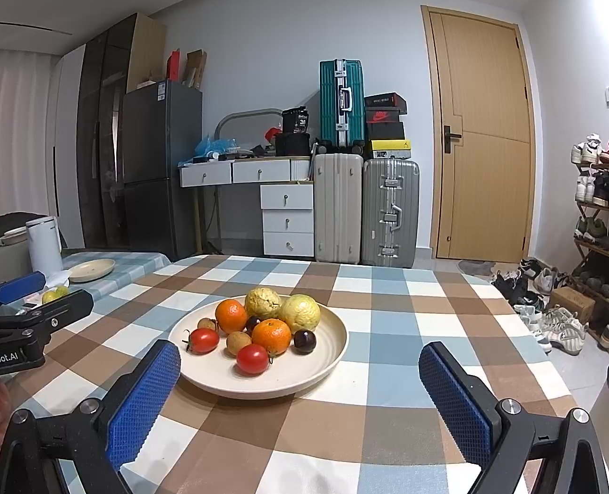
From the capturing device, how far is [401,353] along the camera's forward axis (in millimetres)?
303

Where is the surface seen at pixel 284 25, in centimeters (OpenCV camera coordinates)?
(-16.6, -194.0, 197.6)

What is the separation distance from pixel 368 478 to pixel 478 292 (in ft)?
1.365

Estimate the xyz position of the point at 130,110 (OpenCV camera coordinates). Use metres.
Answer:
(-1.417, -1.156, 1.884)

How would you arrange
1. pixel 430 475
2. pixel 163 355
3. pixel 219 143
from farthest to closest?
1. pixel 219 143
2. pixel 430 475
3. pixel 163 355

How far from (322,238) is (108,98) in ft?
7.786

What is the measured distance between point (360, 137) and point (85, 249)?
289.0 centimetres

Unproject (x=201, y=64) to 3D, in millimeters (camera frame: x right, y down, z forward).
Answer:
(-931, -1693, 2154)

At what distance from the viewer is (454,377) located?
0.079m

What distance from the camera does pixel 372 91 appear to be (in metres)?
2.003

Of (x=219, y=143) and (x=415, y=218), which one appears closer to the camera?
(x=415, y=218)

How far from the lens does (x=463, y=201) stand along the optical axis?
2061 millimetres

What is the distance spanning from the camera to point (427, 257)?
87.53 inches

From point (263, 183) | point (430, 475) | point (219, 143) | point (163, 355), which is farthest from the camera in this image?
point (219, 143)

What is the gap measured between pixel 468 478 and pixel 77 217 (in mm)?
3445

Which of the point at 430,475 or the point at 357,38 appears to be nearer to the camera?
the point at 430,475

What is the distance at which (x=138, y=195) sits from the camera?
2054 mm

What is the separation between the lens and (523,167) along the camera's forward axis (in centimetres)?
185.1

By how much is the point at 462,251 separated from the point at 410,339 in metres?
2.180

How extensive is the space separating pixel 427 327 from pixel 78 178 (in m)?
3.268

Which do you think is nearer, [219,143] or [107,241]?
[219,143]

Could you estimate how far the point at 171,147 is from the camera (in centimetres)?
192.5

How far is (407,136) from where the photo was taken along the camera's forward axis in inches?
80.27
